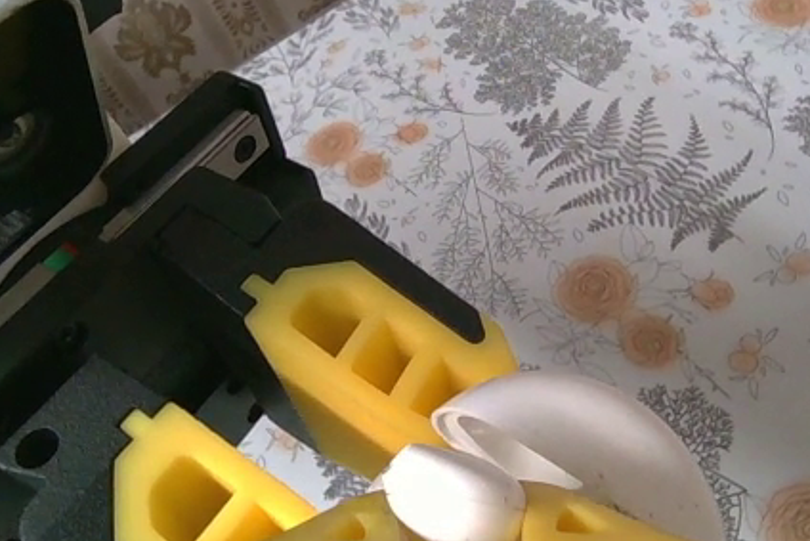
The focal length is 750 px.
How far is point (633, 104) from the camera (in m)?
0.45
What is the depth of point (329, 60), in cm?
56.8
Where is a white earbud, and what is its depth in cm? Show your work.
Position in the image: (453, 497)
Edge pixels: (407, 536), (524, 501)
Span in the image = sqrt((524 - 407)^2 + (536 - 501)^2) = 122 px
Physical span: about 1.3 cm
Distance = focal length * physical span / span in the image = 750 * 1.3 / 122 = 8.0 cm
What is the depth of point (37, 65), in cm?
7.9
